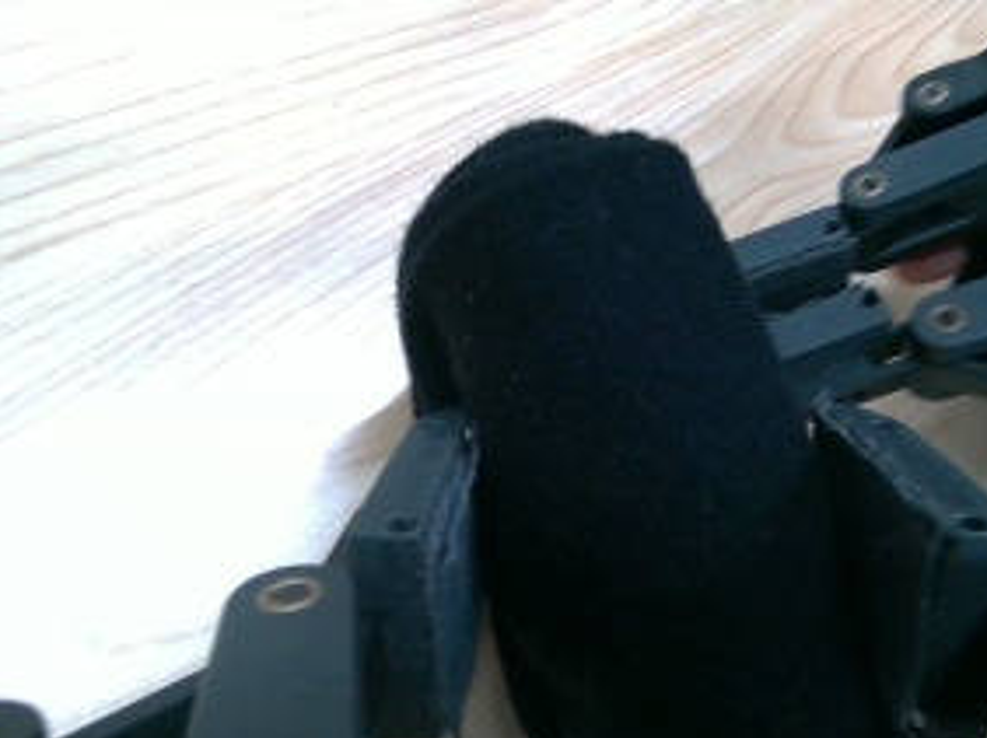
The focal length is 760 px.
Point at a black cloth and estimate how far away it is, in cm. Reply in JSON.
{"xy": [712, 729], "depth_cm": 7.9}
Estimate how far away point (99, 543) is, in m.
0.109
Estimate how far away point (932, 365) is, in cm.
12.1
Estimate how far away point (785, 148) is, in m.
0.208
